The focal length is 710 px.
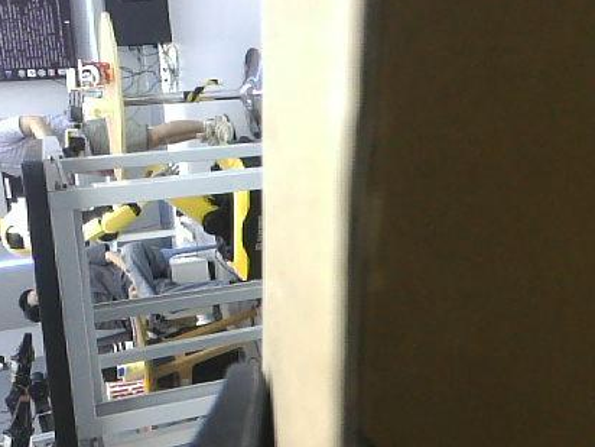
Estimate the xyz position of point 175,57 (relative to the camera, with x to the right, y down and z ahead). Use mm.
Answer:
(-861, -1174, 5021)

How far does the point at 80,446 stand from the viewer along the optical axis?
187.7 cm

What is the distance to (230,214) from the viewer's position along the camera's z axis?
3610 mm

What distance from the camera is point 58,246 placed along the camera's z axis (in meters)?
1.689

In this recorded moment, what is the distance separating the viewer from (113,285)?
4.628 m

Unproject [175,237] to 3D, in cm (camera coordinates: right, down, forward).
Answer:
(-82.8, 9.8, 480.9)

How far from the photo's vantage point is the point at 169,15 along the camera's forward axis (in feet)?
16.683

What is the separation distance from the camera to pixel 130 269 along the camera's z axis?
4597 millimetres

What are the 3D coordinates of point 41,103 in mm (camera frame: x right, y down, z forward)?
(-1940, -909, 5360)

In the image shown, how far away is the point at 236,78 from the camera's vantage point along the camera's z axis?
12.959ft

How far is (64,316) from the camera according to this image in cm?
173.6

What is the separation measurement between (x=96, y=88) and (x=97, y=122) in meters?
0.159

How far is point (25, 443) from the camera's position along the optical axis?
198.1cm
